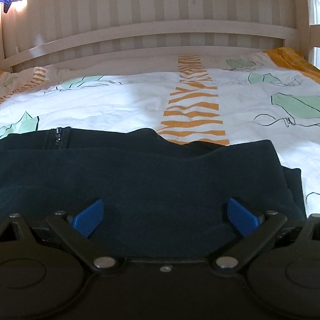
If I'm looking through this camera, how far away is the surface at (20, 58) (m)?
1.002 m
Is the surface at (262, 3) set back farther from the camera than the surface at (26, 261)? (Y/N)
Y
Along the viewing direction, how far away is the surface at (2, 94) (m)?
0.779 m
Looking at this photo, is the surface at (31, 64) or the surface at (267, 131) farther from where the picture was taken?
The surface at (31, 64)
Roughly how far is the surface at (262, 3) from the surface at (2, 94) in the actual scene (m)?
1.395 m
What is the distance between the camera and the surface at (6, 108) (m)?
0.571 m
